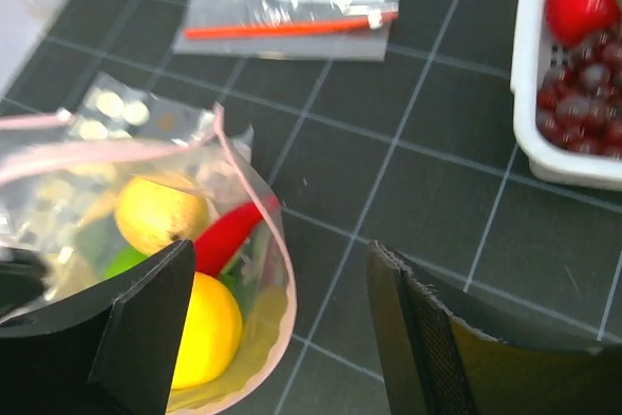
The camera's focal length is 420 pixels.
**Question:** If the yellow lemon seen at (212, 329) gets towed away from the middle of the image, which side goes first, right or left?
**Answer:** Left.

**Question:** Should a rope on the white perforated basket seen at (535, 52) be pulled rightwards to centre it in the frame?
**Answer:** No.

